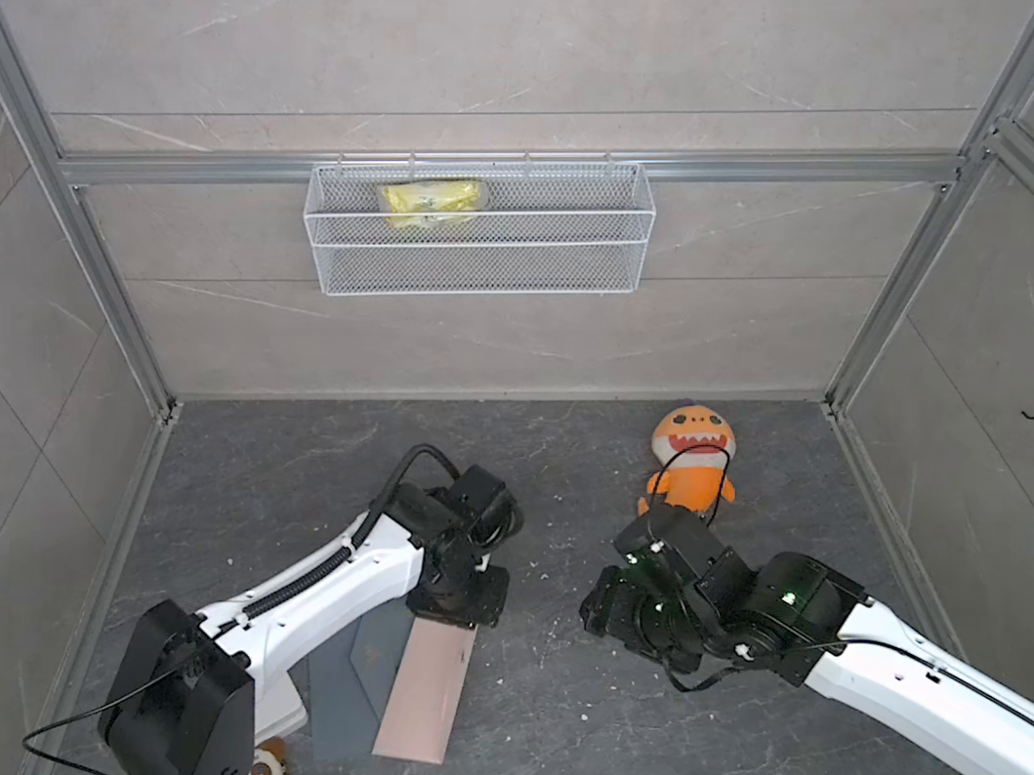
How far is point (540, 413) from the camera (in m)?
1.22
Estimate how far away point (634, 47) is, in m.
0.83
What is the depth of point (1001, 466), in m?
0.92
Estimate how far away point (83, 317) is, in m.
1.04
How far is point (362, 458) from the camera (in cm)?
115.4
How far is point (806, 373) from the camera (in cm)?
124.1
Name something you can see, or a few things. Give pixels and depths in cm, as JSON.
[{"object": "yellow packet in basket", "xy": [434, 206], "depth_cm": 85.3}]
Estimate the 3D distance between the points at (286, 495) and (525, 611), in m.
0.41
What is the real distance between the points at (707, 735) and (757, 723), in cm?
6.5
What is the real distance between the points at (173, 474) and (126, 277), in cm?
31.2
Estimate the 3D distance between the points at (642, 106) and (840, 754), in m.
0.83
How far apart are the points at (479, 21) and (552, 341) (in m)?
0.50
